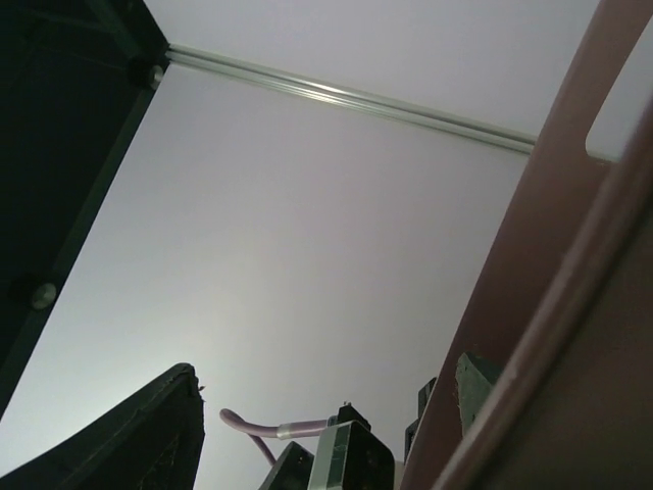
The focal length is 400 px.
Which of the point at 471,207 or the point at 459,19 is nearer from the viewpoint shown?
the point at 459,19

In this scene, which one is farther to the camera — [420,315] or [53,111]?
[53,111]

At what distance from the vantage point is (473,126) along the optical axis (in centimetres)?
75.1

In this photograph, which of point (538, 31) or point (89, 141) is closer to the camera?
point (538, 31)

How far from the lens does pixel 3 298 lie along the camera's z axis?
219.9 cm

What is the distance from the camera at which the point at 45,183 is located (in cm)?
228.4

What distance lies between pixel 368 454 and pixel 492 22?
561mm

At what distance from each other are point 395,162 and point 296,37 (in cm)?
28.4

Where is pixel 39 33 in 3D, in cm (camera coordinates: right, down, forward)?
(-170.5, -125.9, 233.3)

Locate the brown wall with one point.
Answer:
(531, 255)

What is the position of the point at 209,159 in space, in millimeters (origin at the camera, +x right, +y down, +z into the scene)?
(-232, -170, 780)

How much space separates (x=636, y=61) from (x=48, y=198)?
2.704 metres

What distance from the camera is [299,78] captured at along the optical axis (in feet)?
2.575

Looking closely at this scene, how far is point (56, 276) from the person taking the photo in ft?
7.546

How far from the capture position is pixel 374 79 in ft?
2.381

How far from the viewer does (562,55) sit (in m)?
0.544

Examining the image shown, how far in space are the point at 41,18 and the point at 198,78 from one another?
2.236 metres

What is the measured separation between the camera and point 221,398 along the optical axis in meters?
0.672
